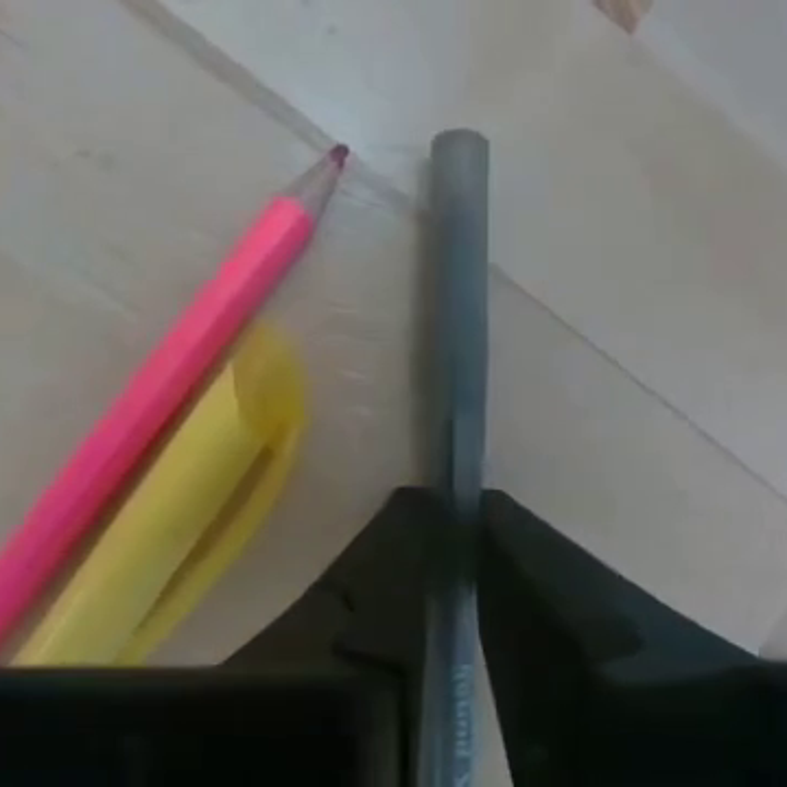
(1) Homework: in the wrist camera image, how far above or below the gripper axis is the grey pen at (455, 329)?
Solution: 0.029 meters up
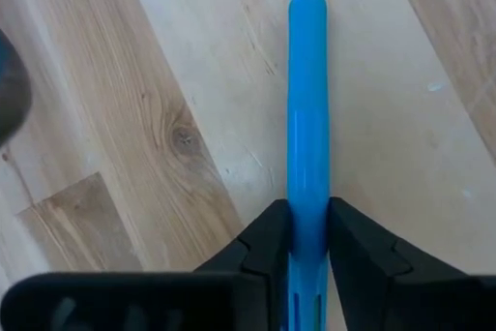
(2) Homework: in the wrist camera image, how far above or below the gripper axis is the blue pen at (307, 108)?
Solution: 0.037 meters up
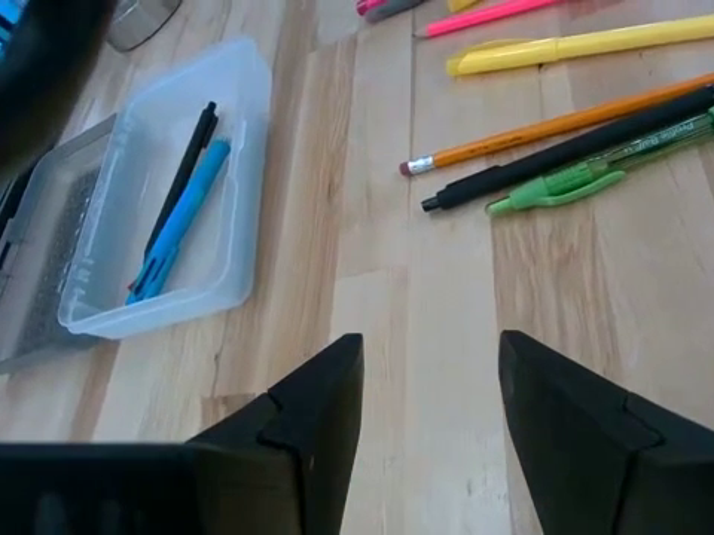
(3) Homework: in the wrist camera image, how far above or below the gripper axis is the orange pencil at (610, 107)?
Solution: 0.052 meters up
